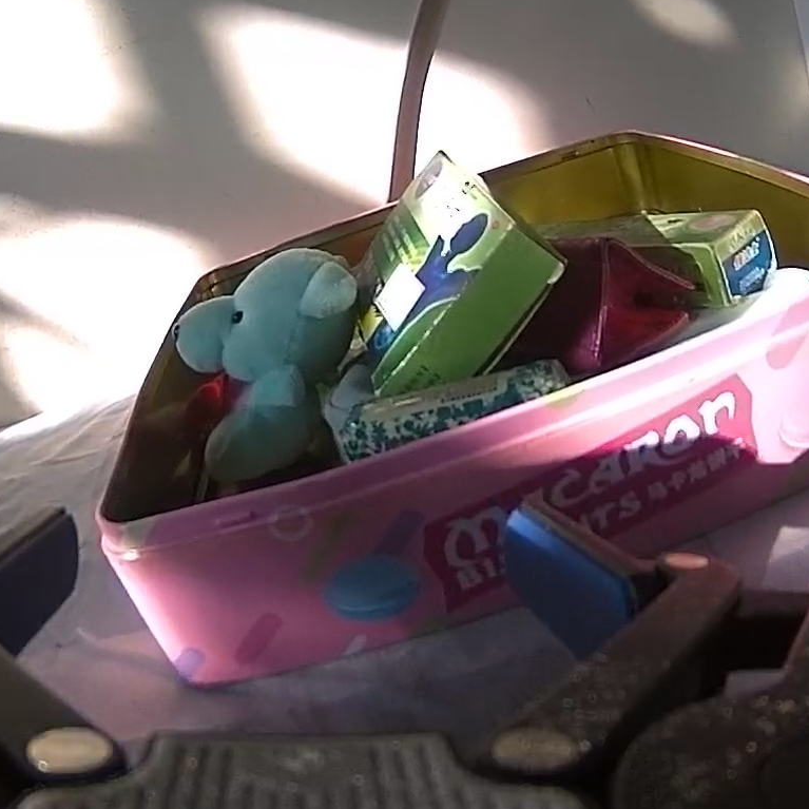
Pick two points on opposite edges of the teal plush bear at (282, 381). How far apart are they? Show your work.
Real size ≈ 8.4 cm
Edges: (255, 267), (300, 453)
Size in the image = √((300 − 255)² + (453 − 267)²) = 191 px
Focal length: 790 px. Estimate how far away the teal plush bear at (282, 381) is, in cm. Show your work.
Distance = focal length × real size / size in the image = 790 × 8.4 / 191 = 34.7 cm
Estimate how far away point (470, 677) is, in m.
0.214
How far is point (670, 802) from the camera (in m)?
0.047
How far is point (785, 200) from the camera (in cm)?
30.1
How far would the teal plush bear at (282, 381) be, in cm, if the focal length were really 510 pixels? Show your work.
Distance = focal length × real size / size in the image = 510 × 8.4 / 191 = 22.4 cm
